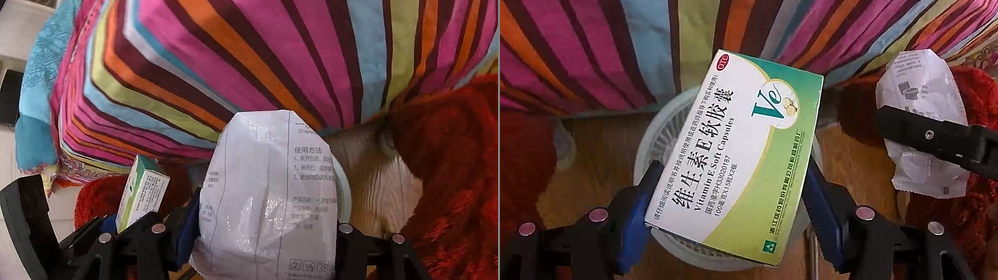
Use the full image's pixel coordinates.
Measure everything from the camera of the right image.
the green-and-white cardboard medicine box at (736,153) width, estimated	4.9 cm
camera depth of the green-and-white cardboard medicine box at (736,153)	9.2 cm
